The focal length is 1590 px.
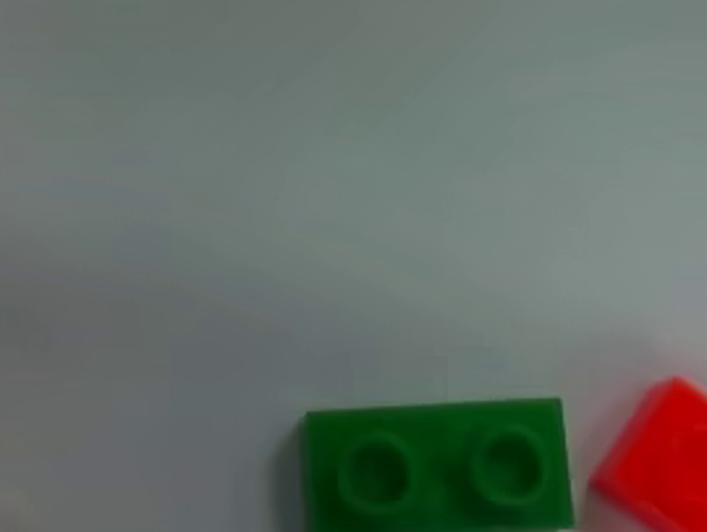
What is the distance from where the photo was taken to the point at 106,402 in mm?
197

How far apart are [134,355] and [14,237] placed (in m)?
0.021

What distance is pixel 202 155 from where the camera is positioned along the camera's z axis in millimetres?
203

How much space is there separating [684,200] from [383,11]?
46 mm

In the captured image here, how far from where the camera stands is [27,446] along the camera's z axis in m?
0.195

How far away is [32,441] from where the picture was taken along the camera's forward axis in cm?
19.6

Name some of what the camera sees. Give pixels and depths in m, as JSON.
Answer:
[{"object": "green block", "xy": [435, 473], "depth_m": 0.190}]

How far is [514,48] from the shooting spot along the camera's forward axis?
209 millimetres

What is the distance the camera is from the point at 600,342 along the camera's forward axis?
20.4cm

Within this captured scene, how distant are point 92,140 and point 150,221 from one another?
1.3 centimetres

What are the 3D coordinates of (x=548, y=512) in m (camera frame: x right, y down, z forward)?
(0.023, 0.029, 0.190)

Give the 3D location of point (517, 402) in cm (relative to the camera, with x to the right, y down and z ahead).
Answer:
(1.9, 1.6, 19.3)

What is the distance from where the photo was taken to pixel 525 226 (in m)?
0.205

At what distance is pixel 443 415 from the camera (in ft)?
0.629

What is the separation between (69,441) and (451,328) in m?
0.049
